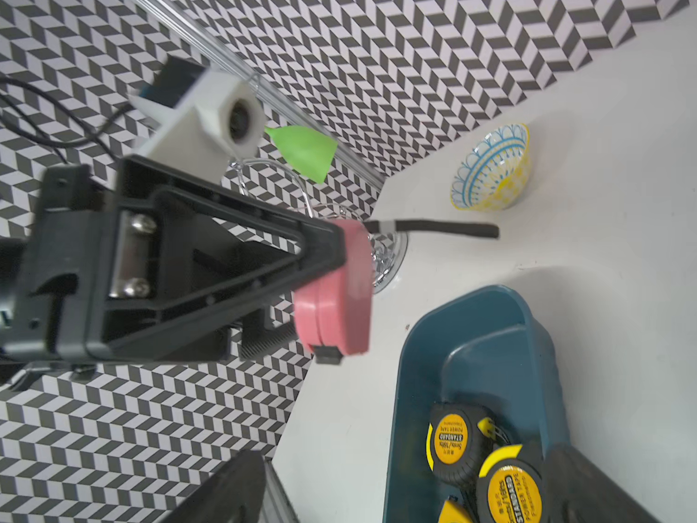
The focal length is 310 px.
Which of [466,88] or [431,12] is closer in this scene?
[431,12]

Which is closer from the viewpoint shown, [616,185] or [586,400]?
[586,400]

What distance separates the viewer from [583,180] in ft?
1.012

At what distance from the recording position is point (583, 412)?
0.215 metres

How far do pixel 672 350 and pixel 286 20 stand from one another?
0.645 meters

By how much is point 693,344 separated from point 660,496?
9.3cm

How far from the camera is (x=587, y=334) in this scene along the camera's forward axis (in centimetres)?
23.9

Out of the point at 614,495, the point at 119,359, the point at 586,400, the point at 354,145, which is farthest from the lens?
the point at 354,145

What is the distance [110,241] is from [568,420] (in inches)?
11.70

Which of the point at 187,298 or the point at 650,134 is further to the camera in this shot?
the point at 650,134

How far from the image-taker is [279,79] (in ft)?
2.216

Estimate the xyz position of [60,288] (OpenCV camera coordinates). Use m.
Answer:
(-0.086, 0.008, 0.101)

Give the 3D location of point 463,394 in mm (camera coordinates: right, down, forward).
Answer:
(120, 129, 304)

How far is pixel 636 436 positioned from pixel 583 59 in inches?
16.42

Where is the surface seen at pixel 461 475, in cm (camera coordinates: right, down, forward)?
(9.3, 16.5, 23.9)

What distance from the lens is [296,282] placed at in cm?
12.2

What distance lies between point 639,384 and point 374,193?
2.227 ft

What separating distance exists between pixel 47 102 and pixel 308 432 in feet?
2.223

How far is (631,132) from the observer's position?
0.289m

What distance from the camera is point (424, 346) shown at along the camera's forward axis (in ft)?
1.091

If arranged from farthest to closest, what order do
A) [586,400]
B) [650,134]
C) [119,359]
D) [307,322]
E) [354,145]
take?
[354,145] > [650,134] > [586,400] > [307,322] > [119,359]

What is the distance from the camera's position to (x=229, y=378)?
2.202 feet

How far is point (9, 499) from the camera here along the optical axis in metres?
0.526
